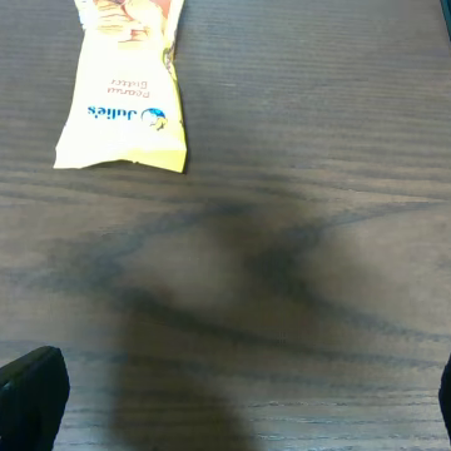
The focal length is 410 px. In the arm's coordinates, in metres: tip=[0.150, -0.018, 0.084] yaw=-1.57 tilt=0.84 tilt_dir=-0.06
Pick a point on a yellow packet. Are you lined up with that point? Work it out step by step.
Yellow packet: at (124, 125)
Where the gripper would land if lowered straight down: (232, 379)
Gap right in the picture ≈ -0.059 m
Gap up in the picture ≈ 0.119 m
Picture right, in the arm's axes = (cos(yaw), sin(yaw)) = (cos(-1.57), sin(-1.57)) = (0.001, -1.000)
Picture up, in the arm's axes = (-sin(yaw), cos(yaw)) = (1.000, 0.001)
Move = gap right × picture right + gap up × picture up = -0.059 × (0.001, -1.000) + 0.119 × (1.000, 0.001) = (0.119, 0.059) m
New position = tip + move = (0.150, -0.018) + (0.119, 0.059) = (0.269, 0.041) m
Length of the move = √(0.119² + 0.059²) = 0.133 m
Lined up (within 0.02 m)? 0.133 ≥ 0.02, so no
